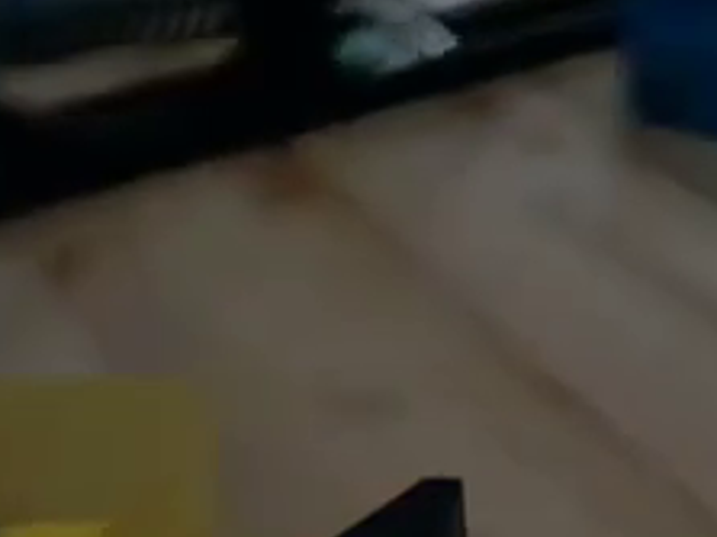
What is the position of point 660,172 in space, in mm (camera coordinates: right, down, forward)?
(150, -49, 507)

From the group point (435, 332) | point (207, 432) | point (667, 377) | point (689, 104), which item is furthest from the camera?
point (689, 104)

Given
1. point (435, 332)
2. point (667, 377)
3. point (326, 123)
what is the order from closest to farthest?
1. point (667, 377)
2. point (435, 332)
3. point (326, 123)

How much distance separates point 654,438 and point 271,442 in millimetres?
135

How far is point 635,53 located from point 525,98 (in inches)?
2.98

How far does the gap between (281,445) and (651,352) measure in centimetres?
14.3

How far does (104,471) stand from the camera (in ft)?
1.01

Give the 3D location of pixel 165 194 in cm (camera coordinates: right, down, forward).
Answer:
(-9.2, -3.6, 54.3)

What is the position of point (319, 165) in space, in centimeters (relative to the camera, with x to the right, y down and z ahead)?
(-1.7, -5.2, 55.0)

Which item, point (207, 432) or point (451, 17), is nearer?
point (207, 432)

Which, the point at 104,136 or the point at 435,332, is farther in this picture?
the point at 104,136

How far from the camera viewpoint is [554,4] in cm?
67.6

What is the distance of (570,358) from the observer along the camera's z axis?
392 mm

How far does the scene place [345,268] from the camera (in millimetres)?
465

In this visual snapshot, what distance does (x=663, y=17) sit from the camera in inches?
20.47

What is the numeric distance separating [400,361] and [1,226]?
22.8cm

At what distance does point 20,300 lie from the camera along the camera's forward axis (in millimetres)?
475

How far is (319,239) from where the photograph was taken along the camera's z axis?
19.23 inches

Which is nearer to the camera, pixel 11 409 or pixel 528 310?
pixel 11 409

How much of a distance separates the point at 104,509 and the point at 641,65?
0.37 meters

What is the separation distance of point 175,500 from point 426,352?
0.14 m

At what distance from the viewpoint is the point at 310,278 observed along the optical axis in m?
0.46

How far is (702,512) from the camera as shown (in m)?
0.32
